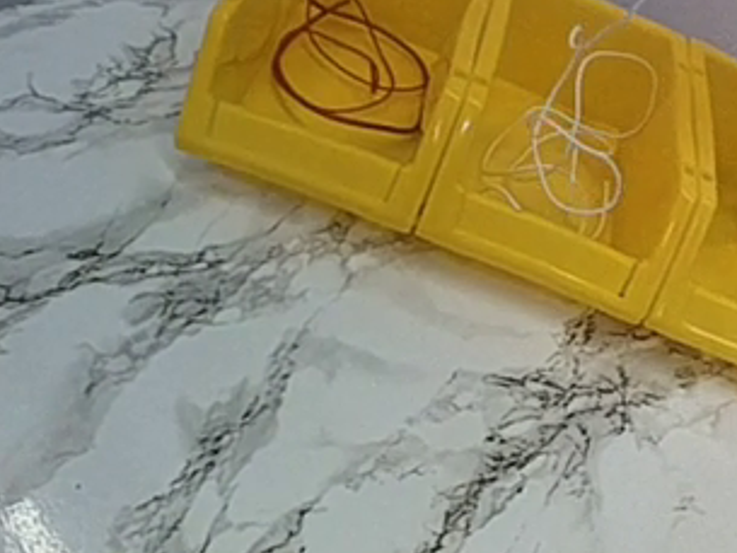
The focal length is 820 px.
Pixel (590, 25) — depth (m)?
0.451 m from the camera.
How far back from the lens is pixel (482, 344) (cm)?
Somewhere near 38.4 cm.
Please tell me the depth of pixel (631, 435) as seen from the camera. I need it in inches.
14.8 in from the camera.
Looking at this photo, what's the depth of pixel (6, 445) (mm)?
Roughly 297 mm.
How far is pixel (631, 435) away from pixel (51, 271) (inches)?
They're about 11.1 in apart.
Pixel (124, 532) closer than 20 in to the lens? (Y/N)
Y
